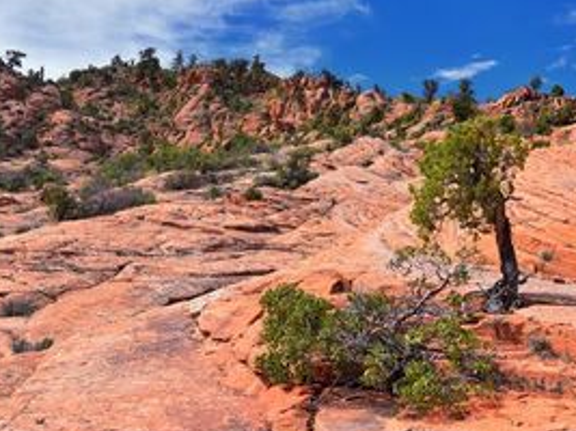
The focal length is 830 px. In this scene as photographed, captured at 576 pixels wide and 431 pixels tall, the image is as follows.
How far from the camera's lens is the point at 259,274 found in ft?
77.6

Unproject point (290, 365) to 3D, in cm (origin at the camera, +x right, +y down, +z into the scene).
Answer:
(6, 232, 1283)

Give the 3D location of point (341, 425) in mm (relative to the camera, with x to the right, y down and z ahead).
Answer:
(736, 2783, 10885)

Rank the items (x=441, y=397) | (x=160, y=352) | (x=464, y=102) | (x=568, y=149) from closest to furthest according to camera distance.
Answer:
(x=441, y=397) < (x=160, y=352) < (x=568, y=149) < (x=464, y=102)

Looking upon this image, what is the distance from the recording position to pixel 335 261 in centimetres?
2026

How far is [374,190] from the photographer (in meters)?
36.3

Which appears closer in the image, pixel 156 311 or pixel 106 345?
pixel 106 345

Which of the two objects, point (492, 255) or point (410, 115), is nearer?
point (492, 255)

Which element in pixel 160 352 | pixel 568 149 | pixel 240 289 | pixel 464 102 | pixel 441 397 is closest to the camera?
pixel 441 397

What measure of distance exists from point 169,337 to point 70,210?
16.8m

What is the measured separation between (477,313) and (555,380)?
3.13 meters

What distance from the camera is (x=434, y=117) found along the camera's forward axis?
68.3 metres

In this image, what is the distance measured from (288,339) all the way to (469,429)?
3.50m

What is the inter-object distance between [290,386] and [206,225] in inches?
661

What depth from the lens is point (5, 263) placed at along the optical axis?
78.0 ft

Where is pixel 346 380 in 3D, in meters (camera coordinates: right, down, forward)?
(0.95, 2.62, 13.05)

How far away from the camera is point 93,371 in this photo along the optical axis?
14.4 metres

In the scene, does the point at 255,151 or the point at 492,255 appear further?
the point at 255,151

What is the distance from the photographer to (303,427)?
36.1ft

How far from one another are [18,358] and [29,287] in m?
6.48

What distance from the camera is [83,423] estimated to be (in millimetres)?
11557

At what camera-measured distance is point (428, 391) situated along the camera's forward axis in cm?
1128

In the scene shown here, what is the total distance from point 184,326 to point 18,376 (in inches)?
156
